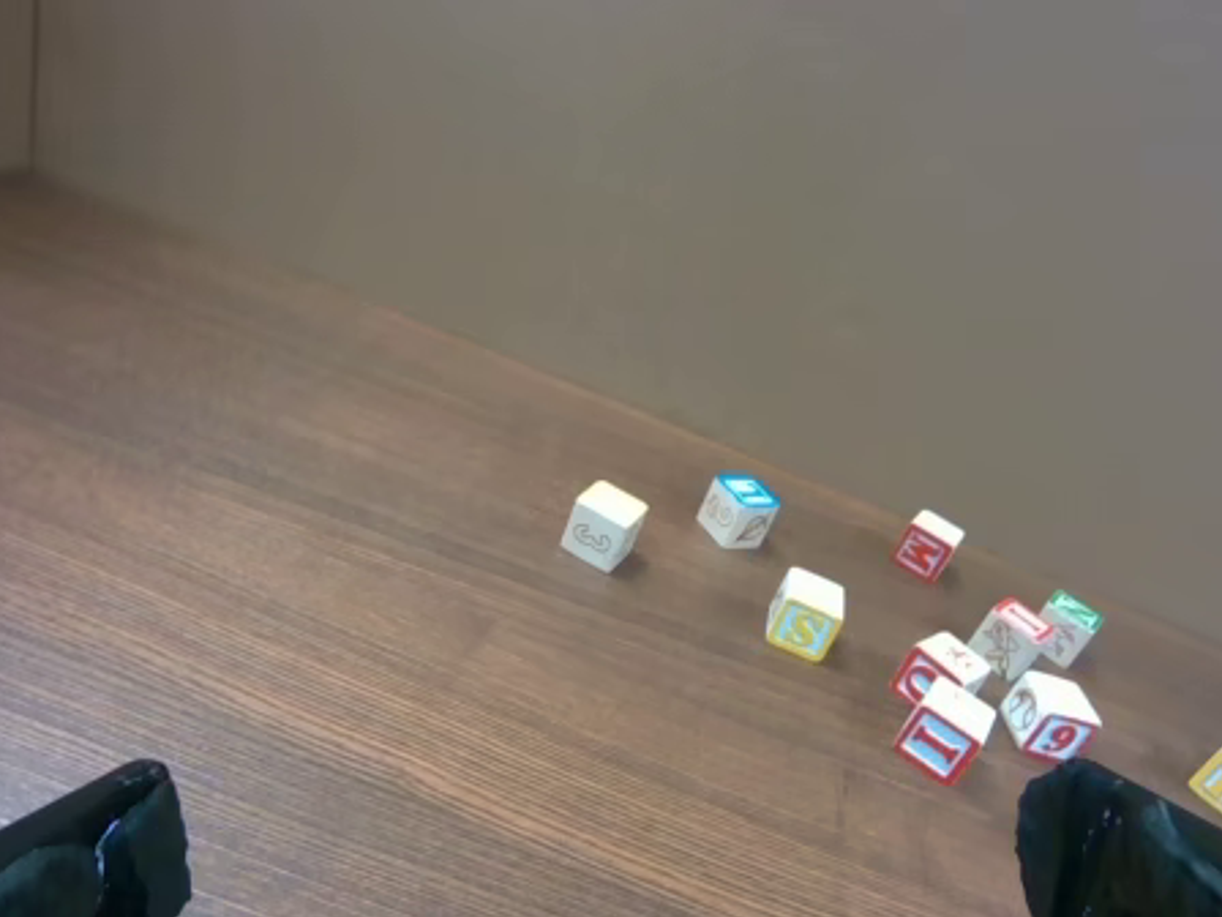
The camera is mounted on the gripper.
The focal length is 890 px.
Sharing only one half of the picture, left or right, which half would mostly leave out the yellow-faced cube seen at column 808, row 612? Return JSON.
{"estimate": "left"}
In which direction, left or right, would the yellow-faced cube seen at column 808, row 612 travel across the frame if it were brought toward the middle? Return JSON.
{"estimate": "left"}
